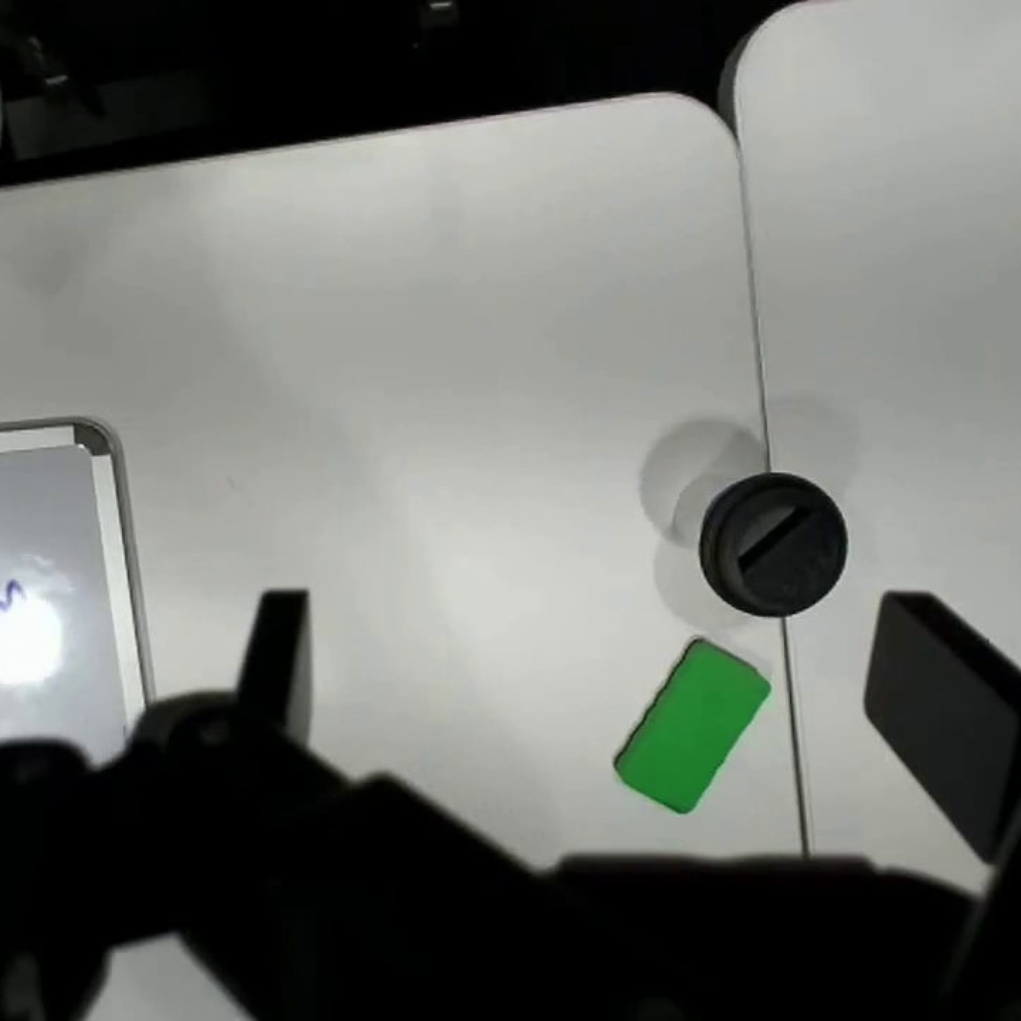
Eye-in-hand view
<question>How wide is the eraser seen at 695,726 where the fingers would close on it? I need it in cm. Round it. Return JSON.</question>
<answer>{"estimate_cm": 6}</answer>
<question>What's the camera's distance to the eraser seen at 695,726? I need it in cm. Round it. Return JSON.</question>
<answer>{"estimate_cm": 65}</answer>
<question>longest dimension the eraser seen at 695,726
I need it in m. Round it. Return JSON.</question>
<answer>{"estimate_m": 0.11}</answer>
